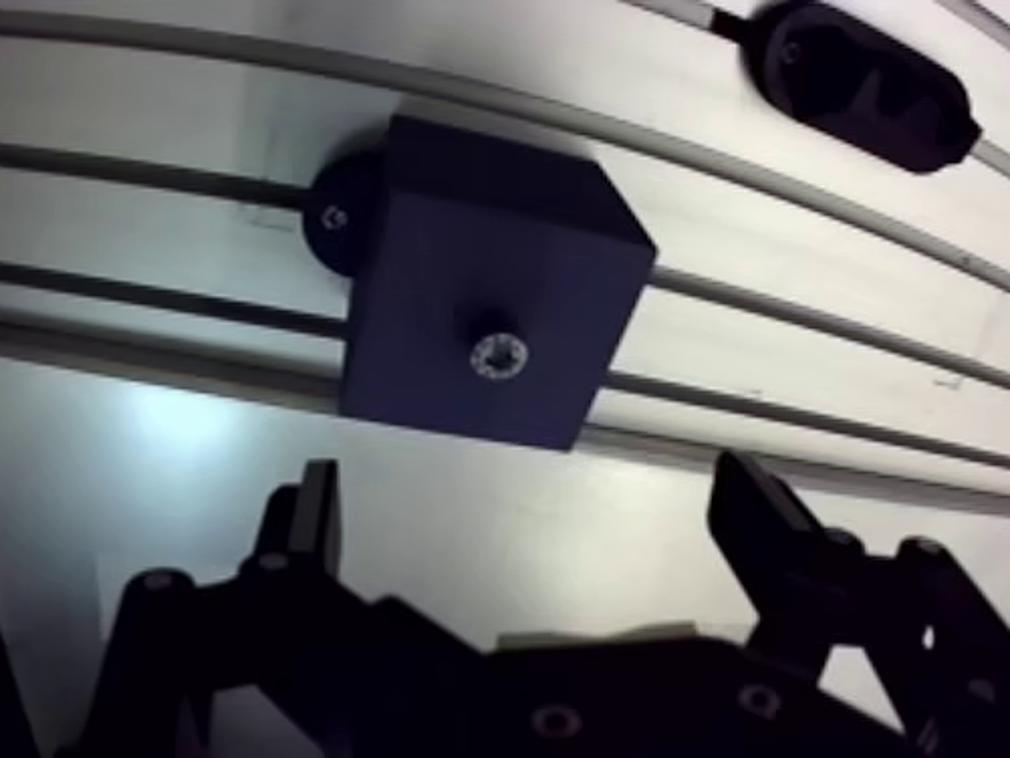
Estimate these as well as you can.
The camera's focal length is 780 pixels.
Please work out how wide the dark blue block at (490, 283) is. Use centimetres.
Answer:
8 centimetres
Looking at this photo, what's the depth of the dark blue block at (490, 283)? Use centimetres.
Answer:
21 centimetres
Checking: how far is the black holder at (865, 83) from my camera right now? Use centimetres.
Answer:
20 centimetres
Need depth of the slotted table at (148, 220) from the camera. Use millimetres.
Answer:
267 millimetres
